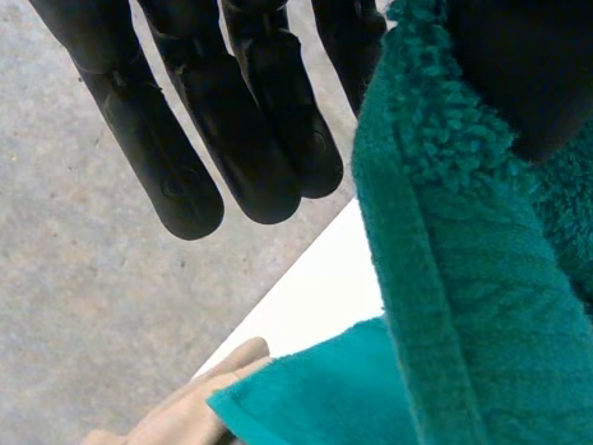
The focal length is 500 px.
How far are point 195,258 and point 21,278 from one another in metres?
0.181

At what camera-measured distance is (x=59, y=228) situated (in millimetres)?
548

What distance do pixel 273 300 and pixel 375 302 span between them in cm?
21.0

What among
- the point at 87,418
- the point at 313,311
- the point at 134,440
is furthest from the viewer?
the point at 87,418

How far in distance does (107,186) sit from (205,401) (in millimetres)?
332

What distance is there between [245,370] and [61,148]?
13.67 inches

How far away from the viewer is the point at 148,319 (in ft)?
1.913

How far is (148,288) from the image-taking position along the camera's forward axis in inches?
22.86

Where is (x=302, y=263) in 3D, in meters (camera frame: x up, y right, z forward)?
(-0.049, 0.008, 0.608)

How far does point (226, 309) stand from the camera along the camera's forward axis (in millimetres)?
610

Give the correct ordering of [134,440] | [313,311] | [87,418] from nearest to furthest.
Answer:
[134,440], [313,311], [87,418]

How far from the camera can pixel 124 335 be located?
576 mm

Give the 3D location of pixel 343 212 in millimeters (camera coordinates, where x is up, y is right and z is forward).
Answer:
(13, 60, 632)

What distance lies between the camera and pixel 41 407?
556 mm

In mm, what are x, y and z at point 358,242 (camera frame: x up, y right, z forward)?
(-21, 66, 523)

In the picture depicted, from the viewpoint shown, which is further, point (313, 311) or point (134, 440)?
point (313, 311)

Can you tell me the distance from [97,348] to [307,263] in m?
0.254

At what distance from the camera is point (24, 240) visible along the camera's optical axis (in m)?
0.539

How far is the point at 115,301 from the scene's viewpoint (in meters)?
0.570

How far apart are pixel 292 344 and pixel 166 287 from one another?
7.74 inches

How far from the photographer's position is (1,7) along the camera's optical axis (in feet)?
1.695

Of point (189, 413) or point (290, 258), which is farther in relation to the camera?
point (290, 258)

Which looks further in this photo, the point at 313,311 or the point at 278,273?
the point at 278,273
